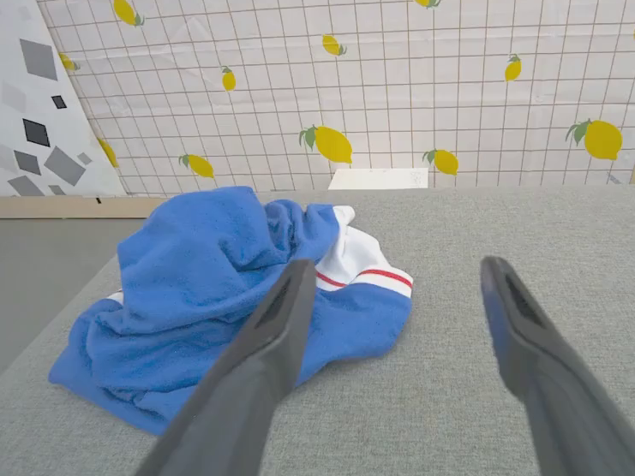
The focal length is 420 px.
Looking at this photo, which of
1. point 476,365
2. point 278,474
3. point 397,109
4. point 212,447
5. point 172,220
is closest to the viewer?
point 212,447

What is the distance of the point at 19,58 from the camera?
1.023 meters

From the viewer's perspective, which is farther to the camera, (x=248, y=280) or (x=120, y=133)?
(x=120, y=133)

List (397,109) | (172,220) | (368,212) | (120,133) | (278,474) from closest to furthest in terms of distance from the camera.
(278,474) → (172,220) → (368,212) → (397,109) → (120,133)

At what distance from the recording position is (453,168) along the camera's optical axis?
37.18 inches

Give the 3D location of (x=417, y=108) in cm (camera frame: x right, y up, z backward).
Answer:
(21.5, 28.2, -88.3)

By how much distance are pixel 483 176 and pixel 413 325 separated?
2.490 feet

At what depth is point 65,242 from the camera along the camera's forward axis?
48.54 inches

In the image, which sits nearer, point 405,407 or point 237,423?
point 237,423

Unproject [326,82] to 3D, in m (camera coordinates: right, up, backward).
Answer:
(0.021, 0.333, -0.899)

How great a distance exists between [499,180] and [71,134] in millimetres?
1054

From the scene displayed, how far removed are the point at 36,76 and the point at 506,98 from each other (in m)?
1.058

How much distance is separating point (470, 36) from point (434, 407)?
76.8 centimetres

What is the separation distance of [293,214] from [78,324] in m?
0.164

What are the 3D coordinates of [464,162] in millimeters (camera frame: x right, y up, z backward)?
(336, 177, -928)

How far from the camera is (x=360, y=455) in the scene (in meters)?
0.220

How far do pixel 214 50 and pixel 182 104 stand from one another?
6.24 inches

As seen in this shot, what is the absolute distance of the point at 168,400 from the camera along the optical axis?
249 millimetres

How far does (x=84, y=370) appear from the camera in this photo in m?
0.279

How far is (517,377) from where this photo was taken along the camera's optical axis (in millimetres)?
80

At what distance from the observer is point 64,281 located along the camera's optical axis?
3.566 feet

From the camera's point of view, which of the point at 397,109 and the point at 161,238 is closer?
the point at 161,238

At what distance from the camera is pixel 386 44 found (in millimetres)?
823
